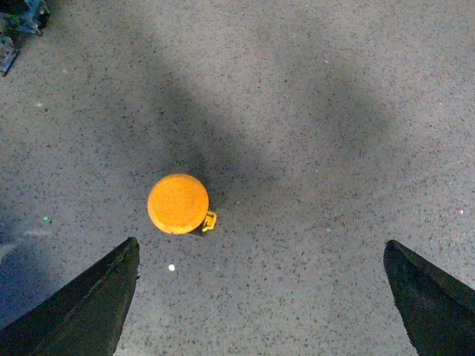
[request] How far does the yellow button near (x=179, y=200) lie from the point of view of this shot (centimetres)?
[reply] 18.4
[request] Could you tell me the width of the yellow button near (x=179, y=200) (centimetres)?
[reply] 3.8
